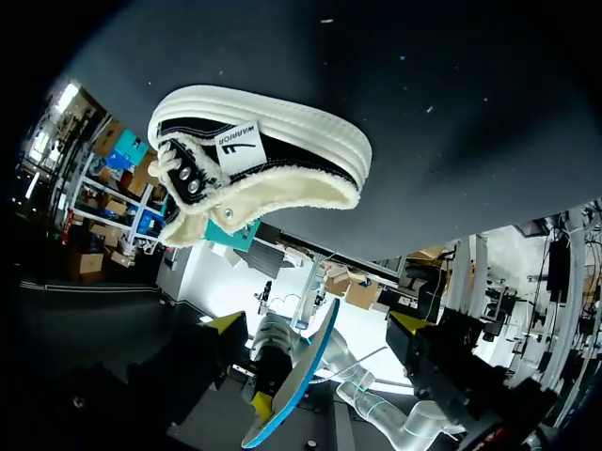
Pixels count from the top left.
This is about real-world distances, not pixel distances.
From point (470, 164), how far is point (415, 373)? 13.8 cm
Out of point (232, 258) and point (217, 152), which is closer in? point (217, 152)
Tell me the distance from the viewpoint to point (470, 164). 10.2 cm
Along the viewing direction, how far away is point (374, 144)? 13.8 cm
